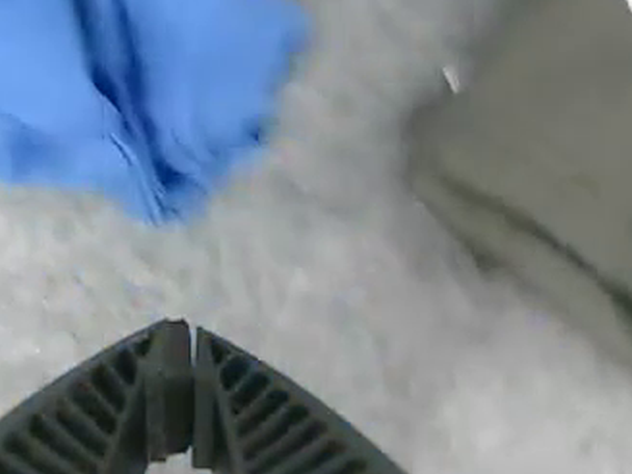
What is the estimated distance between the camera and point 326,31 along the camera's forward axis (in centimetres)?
24.2

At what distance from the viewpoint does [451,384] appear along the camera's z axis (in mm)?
277

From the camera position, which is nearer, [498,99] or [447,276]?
[498,99]

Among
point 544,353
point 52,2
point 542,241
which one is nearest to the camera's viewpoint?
point 52,2

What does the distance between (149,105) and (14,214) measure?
6.1 centimetres

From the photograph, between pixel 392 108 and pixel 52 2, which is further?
pixel 392 108

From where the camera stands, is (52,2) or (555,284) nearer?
(52,2)

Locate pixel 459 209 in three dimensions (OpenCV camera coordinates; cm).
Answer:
(3.7, -0.7, 23.0)

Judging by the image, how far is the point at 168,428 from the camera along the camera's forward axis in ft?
0.406

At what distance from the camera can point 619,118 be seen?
241 millimetres

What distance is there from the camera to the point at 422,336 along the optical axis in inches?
10.68

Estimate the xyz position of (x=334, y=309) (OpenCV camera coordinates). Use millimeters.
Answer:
(5, 22, 264)

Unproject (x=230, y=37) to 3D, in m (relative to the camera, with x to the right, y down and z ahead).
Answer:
(-0.021, -0.049, 0.211)

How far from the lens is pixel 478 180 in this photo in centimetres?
22.4

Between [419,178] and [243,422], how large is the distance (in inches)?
5.04

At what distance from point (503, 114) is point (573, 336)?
0.087m

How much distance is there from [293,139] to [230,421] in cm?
14.7

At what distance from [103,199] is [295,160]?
0.057m

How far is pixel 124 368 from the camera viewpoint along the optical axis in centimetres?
12.5

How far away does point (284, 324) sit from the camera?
26.3cm

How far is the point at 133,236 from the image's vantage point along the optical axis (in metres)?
0.249

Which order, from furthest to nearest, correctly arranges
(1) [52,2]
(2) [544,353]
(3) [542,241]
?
(2) [544,353] > (3) [542,241] > (1) [52,2]

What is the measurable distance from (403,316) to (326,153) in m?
0.057
